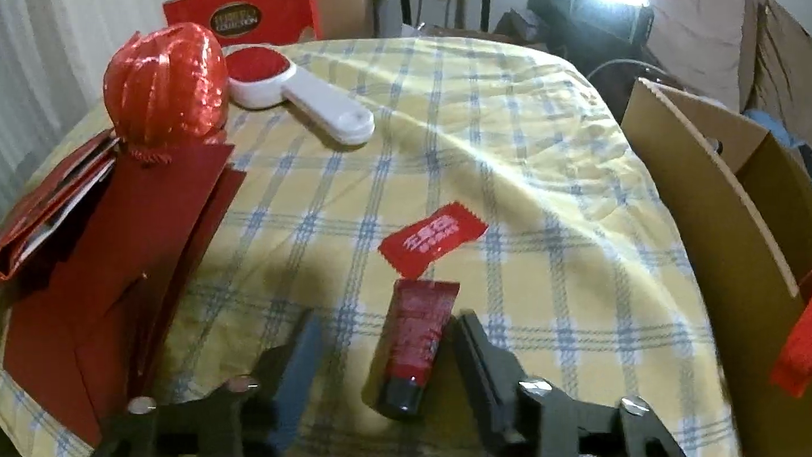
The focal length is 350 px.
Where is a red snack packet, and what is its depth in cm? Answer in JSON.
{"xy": [419, 244], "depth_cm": 15.8}
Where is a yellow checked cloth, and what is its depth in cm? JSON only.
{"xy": [577, 277], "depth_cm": 13.8}
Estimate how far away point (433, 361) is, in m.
0.119
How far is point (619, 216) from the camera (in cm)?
16.3
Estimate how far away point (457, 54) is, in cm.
30.6
